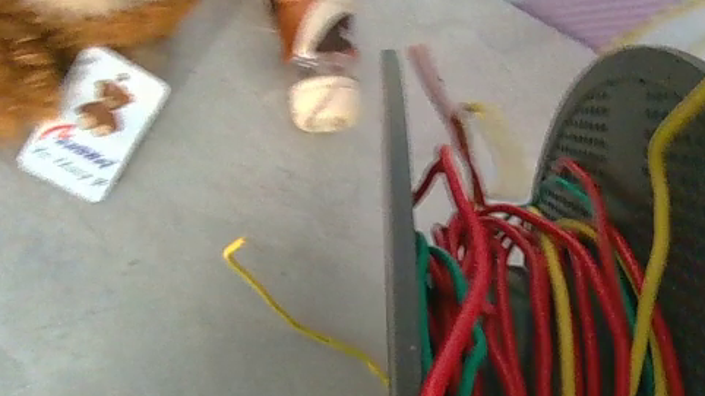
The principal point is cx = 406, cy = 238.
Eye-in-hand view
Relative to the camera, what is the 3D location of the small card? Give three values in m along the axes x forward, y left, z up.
0.222, 0.124, 0.036
